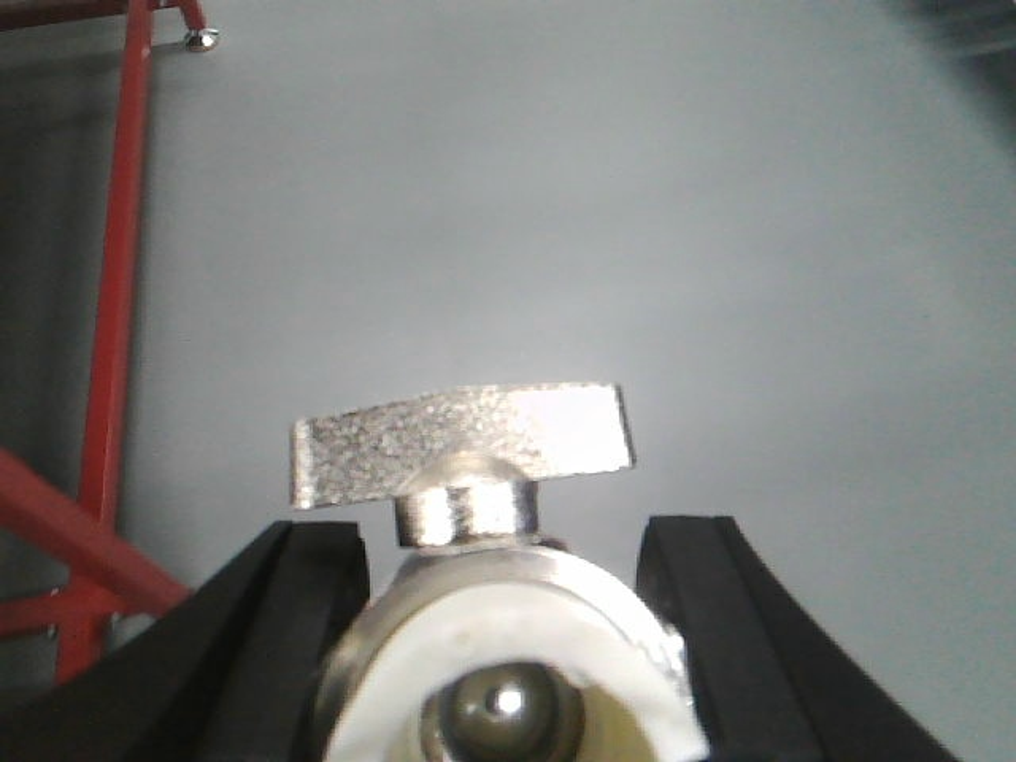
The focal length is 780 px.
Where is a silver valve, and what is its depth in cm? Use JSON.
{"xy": [461, 456], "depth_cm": 14.1}
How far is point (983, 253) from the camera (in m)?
1.411
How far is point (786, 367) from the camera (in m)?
1.330
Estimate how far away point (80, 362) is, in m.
1.420
